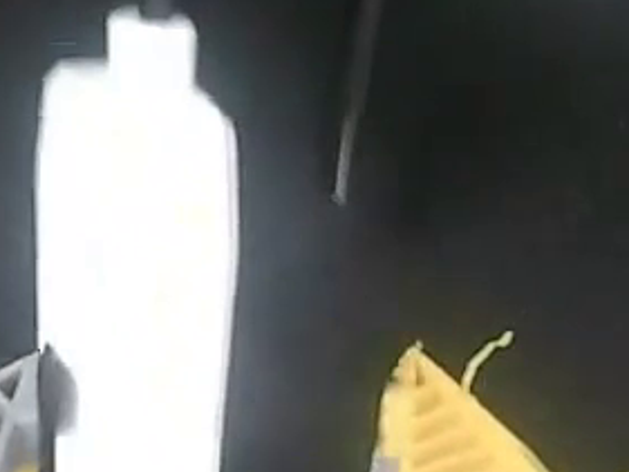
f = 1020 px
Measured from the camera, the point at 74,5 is 12 centimeters away.
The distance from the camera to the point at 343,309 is 15 centimeters.
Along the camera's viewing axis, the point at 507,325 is 16 centimeters out.
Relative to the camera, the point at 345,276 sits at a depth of 15 centimeters.
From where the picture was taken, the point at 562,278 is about 16 centimeters away.
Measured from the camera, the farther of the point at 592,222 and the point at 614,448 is the point at 614,448.
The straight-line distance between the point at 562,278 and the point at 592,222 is 1 centimeter.
